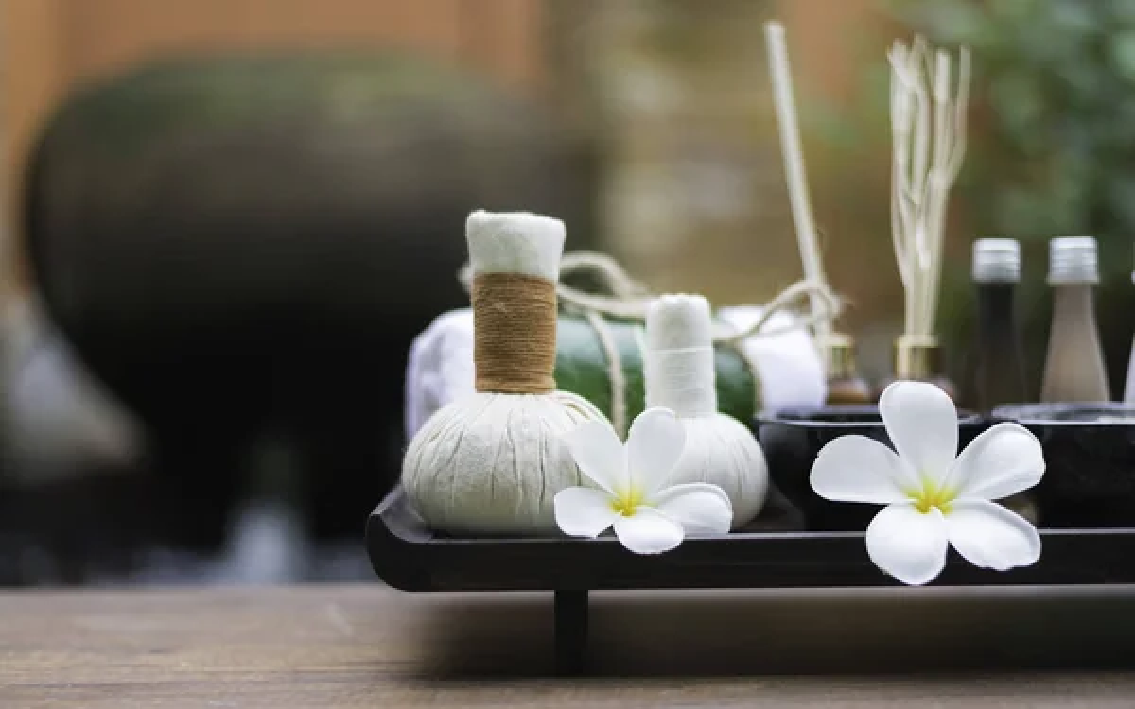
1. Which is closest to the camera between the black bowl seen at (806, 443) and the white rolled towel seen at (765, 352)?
Looks like the black bowl.
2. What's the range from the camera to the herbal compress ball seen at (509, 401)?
97.2cm or so.
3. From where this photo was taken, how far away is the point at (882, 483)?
It's about 95.1cm away.
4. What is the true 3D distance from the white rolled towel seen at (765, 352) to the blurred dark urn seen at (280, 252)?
About 103.8cm.
